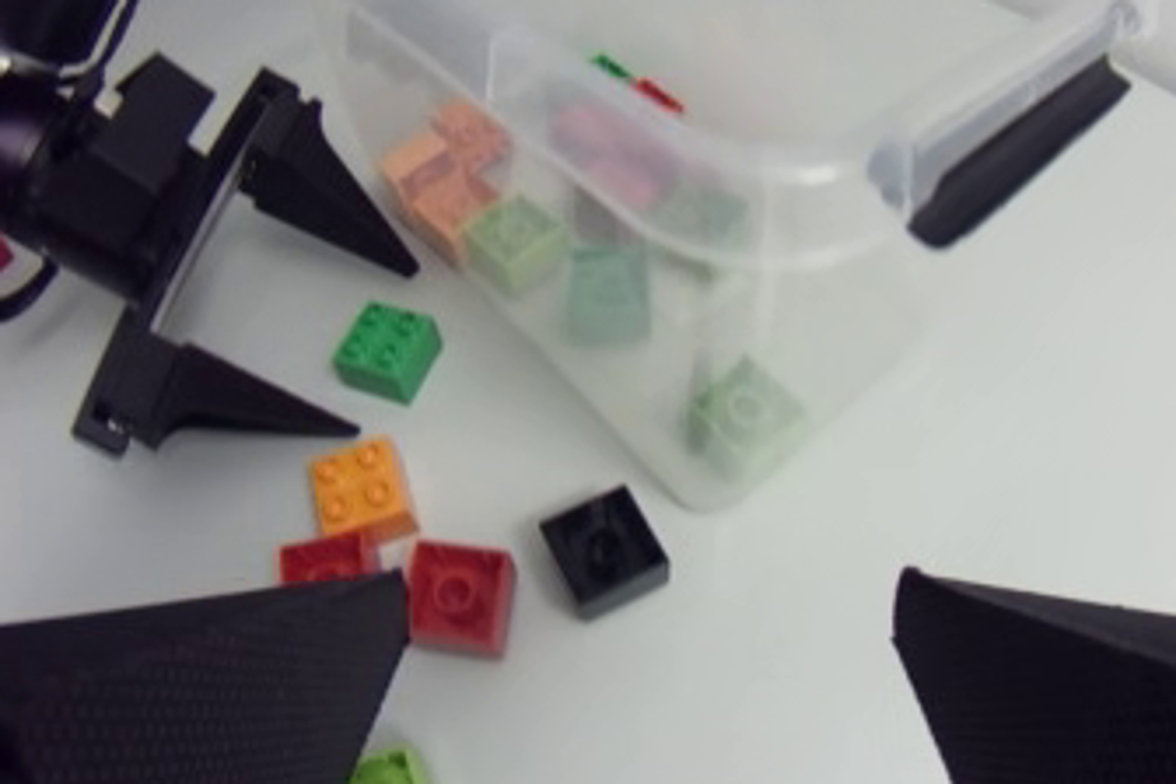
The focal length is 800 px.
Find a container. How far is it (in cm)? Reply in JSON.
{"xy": [978, 131], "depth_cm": 14.2}
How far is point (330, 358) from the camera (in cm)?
31.5
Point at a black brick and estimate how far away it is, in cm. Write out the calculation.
Location: (607, 540)
Edges: (584, 500), (628, 603)
Size in the image = sqrt((628 - 584)**2 + (603 - 500)**2) = 112 px
True size ~ 3.7 cm
Distance = focal length * true size / size in the image = 800 * 3.7 / 112 = 26.4 cm
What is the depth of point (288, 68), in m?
0.449
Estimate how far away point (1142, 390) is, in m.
0.307
